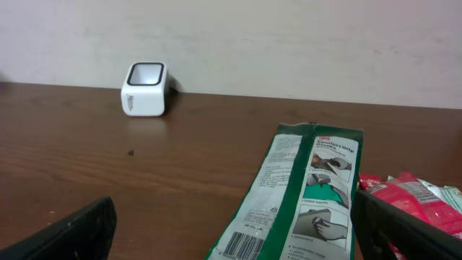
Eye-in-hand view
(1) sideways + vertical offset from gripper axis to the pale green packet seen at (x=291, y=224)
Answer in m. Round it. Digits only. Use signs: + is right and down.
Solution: [0.07, 0.12]
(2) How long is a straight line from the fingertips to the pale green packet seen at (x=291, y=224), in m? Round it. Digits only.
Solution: 0.18
